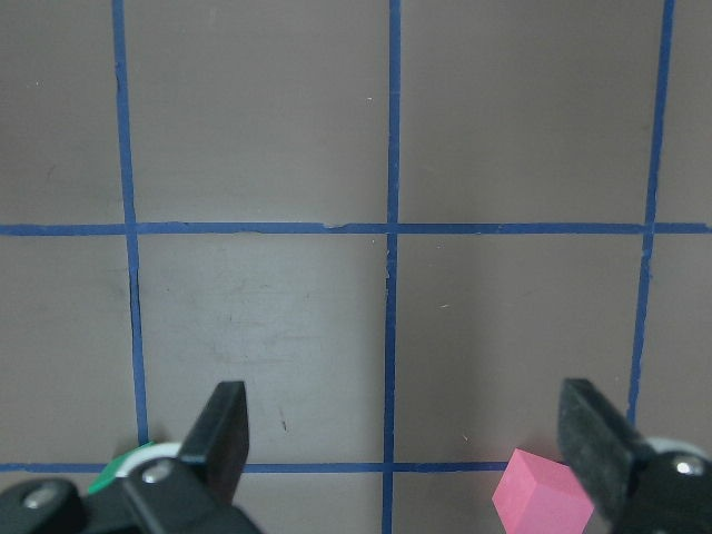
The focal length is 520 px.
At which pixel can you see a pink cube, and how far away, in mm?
(540, 495), 452 mm

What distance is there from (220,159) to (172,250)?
0.313 feet

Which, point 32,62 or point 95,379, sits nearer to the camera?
point 32,62

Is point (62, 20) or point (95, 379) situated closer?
point (62, 20)

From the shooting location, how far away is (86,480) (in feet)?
1.682

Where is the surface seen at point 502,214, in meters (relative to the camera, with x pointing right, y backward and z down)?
(0.126, -0.480, -0.047)

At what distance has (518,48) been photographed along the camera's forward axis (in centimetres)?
45.8

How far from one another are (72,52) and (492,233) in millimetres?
405

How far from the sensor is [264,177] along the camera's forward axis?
1.547ft

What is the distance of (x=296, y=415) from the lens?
506 mm

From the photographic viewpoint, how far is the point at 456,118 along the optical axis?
46.6cm

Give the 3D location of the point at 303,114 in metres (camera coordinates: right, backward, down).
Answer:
(-0.055, -0.464, -0.135)

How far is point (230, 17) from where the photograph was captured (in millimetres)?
450

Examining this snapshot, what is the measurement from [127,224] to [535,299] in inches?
15.18

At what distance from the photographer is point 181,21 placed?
450 mm

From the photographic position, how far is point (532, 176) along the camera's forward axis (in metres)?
0.475

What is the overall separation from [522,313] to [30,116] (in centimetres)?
48.1
